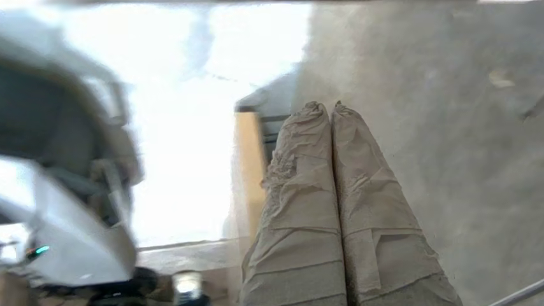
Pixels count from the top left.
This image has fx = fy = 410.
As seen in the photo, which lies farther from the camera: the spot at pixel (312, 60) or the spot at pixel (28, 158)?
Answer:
spot at pixel (312, 60)
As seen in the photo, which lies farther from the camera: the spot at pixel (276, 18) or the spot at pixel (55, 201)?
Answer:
spot at pixel (276, 18)
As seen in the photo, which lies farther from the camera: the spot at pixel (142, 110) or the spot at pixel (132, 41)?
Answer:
spot at pixel (142, 110)
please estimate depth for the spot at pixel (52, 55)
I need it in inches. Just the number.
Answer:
27.0
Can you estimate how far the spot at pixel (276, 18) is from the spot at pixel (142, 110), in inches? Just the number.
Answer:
12.4
